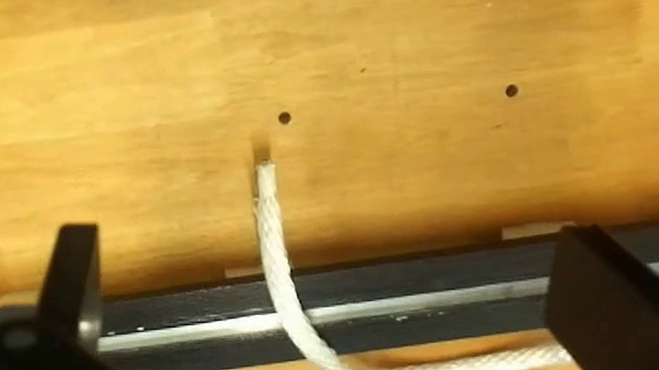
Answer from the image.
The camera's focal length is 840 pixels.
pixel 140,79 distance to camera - 0.58 meters
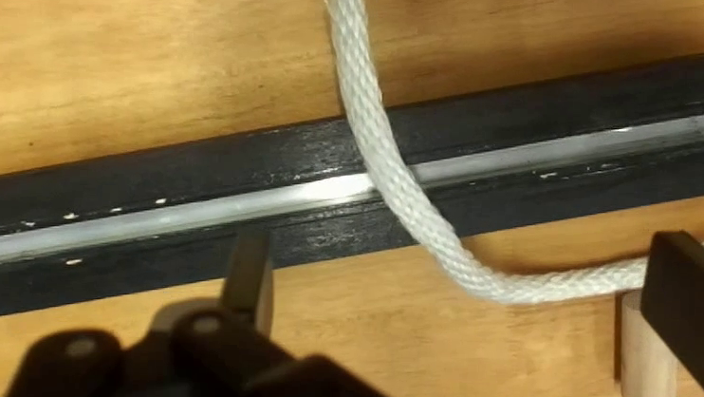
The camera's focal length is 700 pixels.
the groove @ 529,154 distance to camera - 0.33 meters
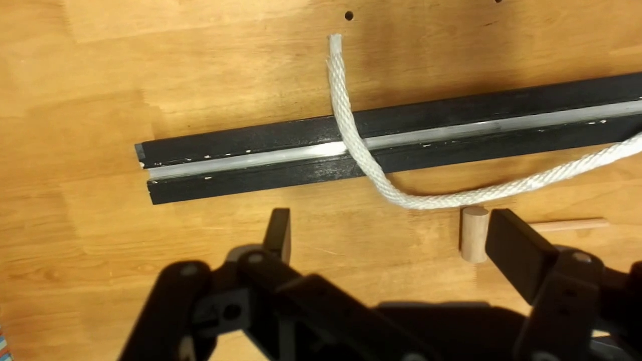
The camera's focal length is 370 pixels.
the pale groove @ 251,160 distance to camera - 0.39 meters
